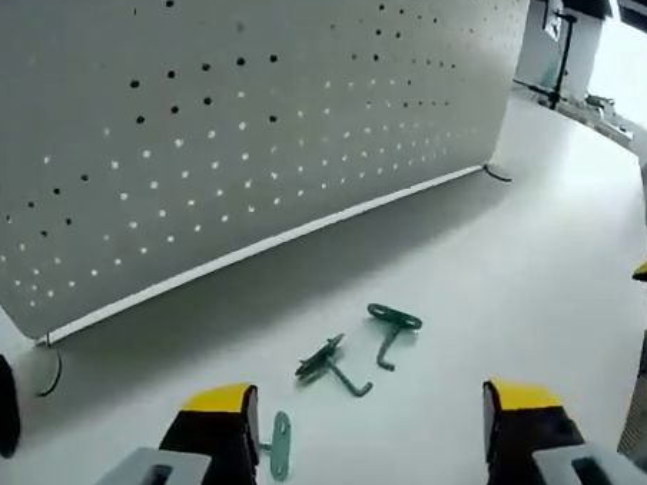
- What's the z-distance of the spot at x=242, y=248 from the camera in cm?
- 29 cm
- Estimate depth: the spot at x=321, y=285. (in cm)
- 27 cm
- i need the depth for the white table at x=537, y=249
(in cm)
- 31 cm
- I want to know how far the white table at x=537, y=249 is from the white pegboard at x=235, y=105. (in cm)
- 36 cm
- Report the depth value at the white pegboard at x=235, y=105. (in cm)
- 20 cm
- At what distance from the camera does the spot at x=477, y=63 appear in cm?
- 32 cm
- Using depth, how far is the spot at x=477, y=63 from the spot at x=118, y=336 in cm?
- 51 cm
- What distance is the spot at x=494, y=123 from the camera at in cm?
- 43 cm
